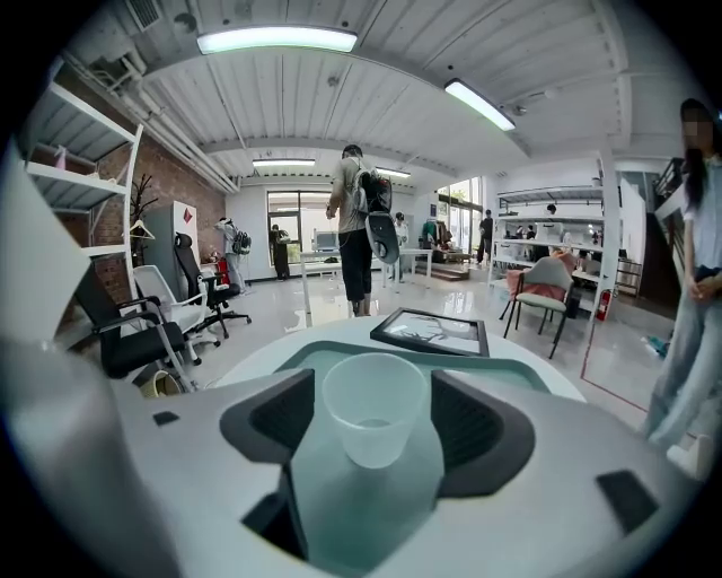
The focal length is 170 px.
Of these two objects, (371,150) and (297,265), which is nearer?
(371,150)

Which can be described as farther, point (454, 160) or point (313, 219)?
point (313, 219)

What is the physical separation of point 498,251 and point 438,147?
240.1cm

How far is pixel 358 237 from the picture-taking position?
141.4 cm

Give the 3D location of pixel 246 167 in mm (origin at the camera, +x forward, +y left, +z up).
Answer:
(3069, 2819, 2828)

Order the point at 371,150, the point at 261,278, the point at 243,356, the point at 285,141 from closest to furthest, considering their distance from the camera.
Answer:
the point at 243,356 < the point at 285,141 < the point at 371,150 < the point at 261,278

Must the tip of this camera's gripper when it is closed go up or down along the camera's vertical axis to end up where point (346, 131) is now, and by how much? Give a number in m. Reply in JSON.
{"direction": "up", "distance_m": 2.775}

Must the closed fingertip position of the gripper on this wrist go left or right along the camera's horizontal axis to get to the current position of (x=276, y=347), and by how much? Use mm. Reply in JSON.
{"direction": "left", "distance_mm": 152}

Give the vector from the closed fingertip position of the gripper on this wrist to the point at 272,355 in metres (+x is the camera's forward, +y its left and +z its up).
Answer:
(0.148, 0.149, -0.062)

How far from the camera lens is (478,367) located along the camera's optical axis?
7.97 inches

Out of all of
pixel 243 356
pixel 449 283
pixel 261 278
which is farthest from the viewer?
pixel 261 278

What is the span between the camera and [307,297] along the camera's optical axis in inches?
87.03

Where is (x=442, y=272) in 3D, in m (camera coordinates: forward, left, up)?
(4.410, -2.117, 0.384)

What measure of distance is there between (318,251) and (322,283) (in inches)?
73.82

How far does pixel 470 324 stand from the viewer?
1.089ft

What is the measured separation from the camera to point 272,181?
384.4 centimetres

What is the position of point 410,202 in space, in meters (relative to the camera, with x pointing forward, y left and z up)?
(5.425, -1.543, 2.897)

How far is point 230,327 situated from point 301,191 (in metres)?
4.241

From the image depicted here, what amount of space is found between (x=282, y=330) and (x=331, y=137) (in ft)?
10.884

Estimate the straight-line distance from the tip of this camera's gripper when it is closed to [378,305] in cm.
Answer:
244.7

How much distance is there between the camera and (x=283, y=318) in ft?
6.722

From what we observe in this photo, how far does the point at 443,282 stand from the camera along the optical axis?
3.812 metres

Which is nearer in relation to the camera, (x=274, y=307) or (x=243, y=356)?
(x=243, y=356)

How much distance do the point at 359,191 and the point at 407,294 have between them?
2.175 metres

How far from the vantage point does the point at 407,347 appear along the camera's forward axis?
0.895 feet

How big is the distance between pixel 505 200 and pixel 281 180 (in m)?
5.396

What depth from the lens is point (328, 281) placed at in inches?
163.96
